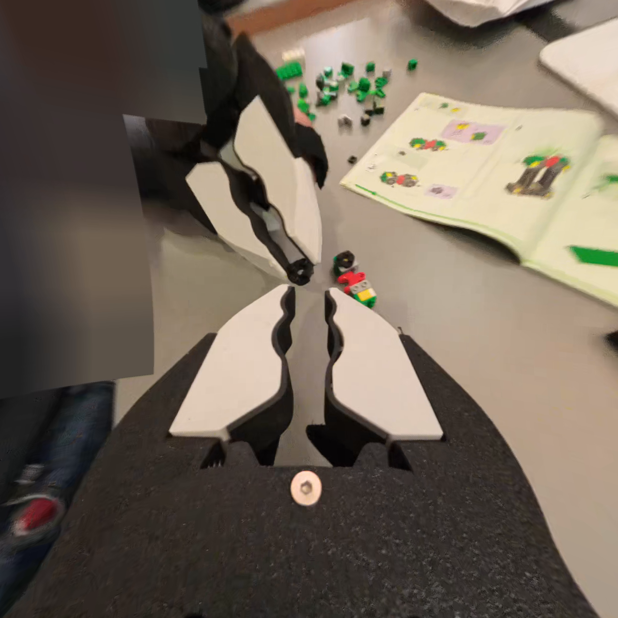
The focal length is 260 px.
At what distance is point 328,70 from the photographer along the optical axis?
358 mm

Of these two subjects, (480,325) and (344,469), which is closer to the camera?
(344,469)

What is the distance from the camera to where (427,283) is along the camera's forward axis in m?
0.228

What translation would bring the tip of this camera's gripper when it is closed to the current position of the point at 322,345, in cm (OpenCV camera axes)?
(1.1, 4.1, 7.6)

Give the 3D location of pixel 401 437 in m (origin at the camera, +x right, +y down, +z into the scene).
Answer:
(0.022, 0.031, 0.062)

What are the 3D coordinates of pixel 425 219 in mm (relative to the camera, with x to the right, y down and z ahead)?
(113, -87, 253)

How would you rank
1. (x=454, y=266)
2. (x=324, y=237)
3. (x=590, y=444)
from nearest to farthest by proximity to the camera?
(x=590, y=444) < (x=454, y=266) < (x=324, y=237)

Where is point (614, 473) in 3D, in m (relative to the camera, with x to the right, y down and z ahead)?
(0.192, 0.103, 0.163)

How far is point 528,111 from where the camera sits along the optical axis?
0.899 ft

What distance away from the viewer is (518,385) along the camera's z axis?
0.618 feet

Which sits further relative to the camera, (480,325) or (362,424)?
(480,325)

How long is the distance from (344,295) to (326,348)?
0.108 meters

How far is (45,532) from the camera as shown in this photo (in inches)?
8.08

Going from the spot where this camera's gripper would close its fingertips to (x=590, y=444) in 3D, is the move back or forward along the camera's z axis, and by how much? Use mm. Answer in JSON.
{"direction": "forward", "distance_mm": 26}

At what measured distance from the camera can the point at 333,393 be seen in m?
0.073

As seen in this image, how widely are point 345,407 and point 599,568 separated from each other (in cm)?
21.4

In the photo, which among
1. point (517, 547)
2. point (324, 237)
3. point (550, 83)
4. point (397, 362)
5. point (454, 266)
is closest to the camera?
point (517, 547)

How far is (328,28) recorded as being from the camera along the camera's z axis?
0.418 m

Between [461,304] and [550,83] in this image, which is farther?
[550,83]

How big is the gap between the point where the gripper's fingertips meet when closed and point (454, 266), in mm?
158

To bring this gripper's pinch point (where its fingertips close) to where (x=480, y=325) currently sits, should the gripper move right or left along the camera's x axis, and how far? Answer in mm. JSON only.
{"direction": "right", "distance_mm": 137}

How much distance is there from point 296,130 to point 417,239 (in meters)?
0.149

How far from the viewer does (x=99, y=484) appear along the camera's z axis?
53 mm

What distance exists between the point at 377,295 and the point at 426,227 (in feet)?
0.285

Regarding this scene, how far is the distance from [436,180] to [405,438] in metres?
0.281

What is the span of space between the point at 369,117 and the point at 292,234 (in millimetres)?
264

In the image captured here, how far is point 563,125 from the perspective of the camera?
9.91 inches
